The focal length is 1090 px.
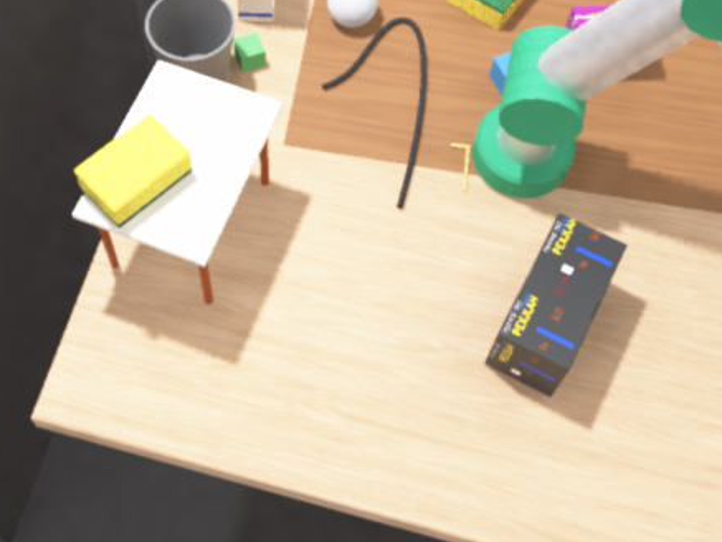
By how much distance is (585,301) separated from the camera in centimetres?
98.1

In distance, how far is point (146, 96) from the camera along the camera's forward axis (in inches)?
38.68

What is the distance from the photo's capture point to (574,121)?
3.215 feet

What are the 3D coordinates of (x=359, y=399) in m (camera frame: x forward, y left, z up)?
(1.012, 0.002, -0.117)

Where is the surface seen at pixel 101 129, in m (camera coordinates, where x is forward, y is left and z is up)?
(1.726, 0.419, 0.227)

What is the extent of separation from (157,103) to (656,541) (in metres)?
0.582

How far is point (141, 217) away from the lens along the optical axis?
93.1 centimetres

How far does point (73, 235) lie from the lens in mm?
1721

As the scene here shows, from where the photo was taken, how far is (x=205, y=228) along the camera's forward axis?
93.1 cm

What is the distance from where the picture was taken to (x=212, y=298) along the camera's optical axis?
3.389ft

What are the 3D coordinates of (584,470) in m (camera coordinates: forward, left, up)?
(0.999, -0.196, -0.175)

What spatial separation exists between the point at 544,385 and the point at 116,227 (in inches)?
16.05

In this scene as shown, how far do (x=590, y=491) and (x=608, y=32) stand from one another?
1.307 ft

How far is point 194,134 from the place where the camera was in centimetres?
96.9

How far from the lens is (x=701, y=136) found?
45.33 inches
